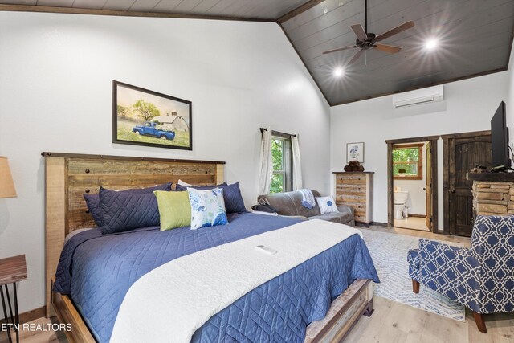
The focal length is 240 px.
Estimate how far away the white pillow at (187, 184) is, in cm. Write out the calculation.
Edge pixels: (178, 179), (198, 186)
Real size ≈ 24.8 cm
Apparent size = sqrt((198 - 178)^2 + (186 - 179)^2) = 21 px
Depth = focal length * real size / apparent size = 240 * 24.8 / 21 = 283.4 cm
